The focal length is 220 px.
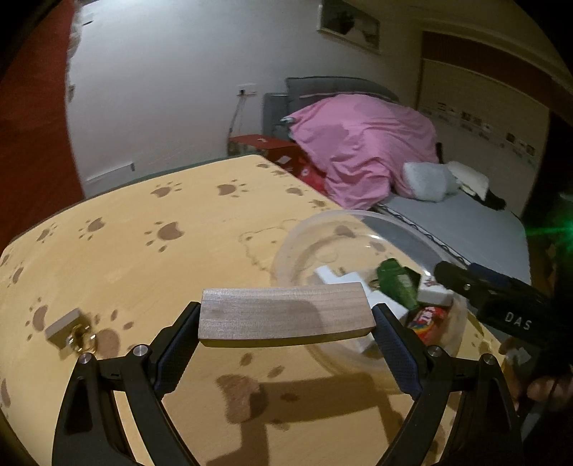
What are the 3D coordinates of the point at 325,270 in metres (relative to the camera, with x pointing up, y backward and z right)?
(-0.026, -0.216, 0.038)

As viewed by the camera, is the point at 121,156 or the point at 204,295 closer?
the point at 204,295

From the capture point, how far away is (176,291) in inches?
8.36

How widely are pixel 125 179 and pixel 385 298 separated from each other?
5.758ft

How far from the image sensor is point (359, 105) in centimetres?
129.9

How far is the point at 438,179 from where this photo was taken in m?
1.177

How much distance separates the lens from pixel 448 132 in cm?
249.0

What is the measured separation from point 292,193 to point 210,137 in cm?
146.5

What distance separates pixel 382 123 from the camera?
114.7cm

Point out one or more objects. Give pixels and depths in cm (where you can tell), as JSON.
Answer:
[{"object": "yellow paw-print table", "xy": [143, 258], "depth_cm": 24.1}, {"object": "wooden block", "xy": [283, 315], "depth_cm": 10.4}, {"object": "clear plastic bowl", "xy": [322, 218]}]

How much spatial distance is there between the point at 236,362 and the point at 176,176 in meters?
0.407

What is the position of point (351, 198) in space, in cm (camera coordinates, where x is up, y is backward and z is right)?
(25.9, -120.3, 36.4)

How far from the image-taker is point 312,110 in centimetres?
147.6

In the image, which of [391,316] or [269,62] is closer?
[391,316]

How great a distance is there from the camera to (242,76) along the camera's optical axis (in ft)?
4.392

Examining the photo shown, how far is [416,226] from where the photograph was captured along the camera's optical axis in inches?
38.31

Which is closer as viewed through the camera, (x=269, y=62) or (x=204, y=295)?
(x=204, y=295)

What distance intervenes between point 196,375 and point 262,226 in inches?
8.47
